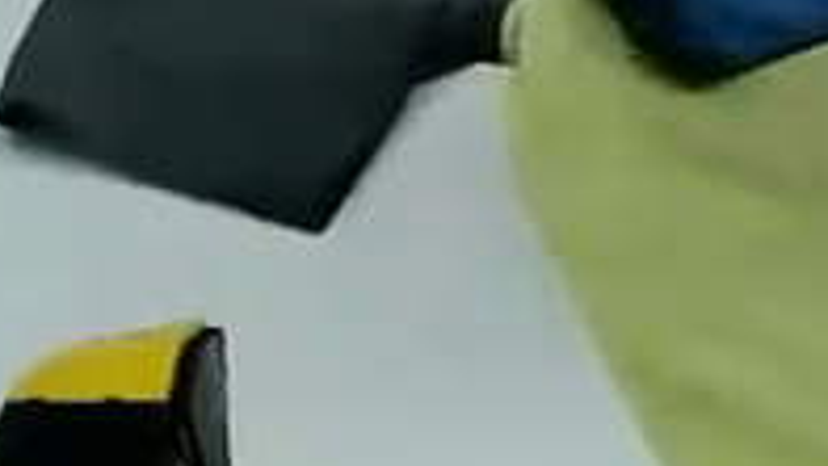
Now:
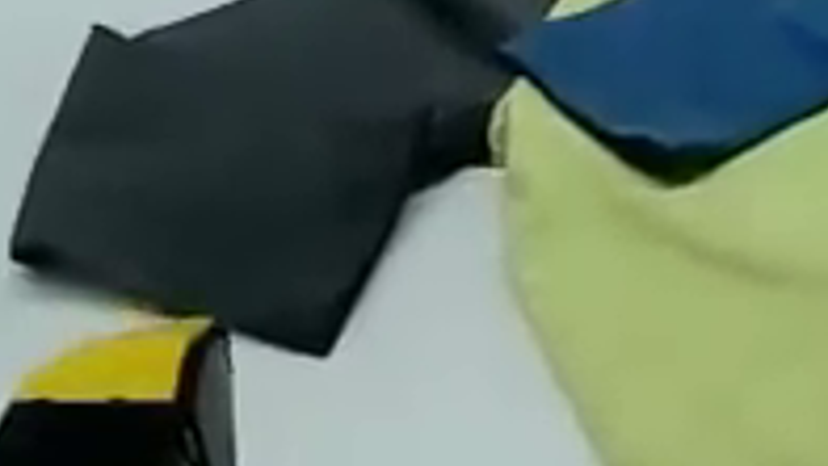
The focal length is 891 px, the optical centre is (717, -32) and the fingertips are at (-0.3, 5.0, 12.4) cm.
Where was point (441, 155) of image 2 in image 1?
[452, 49]
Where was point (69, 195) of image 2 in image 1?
[59, 62]
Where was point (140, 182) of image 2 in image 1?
[136, 55]
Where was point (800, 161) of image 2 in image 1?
[808, 84]
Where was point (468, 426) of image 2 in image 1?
[468, 310]
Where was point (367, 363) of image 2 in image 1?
[366, 241]
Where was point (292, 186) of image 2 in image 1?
[294, 69]
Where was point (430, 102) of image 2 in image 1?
out of view
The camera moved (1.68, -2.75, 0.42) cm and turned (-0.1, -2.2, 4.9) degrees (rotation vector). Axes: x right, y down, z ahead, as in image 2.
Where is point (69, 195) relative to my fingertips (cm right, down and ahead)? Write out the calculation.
In image 1: (59, 62)
Lens distortion: too large to triangulate
Estimated depth ≈ 22.4 cm
Right of the camera ≈ -20.9 cm
Down from the camera ≈ 7.3 cm
From the fingertips = (right, down, depth) - fingertips = (-20.9, 7.3, 22.4) - (-0.3, 5.0, 12.4) = (-20.6, 2.3, 10.0) cm
Between the fingers? no
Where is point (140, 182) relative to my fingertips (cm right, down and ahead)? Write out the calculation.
In image 1: (136, 55)
Lens distortion: too large to triangulate
Estimated depth ≈ 23.5 cm
Right of the camera ≈ -18.4 cm
Down from the camera ≈ 6.9 cm
From the fingertips = (right, down, depth) - fingertips = (-18.4, 6.9, 23.5) - (-0.3, 5.0, 12.4) = (-18.1, 1.9, 11.1) cm
Between the fingers? no
